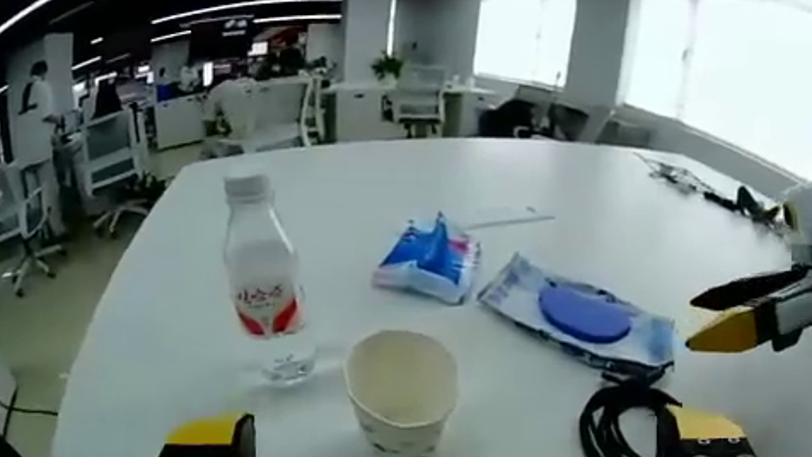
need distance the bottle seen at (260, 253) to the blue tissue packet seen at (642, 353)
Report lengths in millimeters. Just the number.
345
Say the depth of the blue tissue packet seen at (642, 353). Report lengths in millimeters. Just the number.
315
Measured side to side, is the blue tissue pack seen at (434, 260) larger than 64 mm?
yes
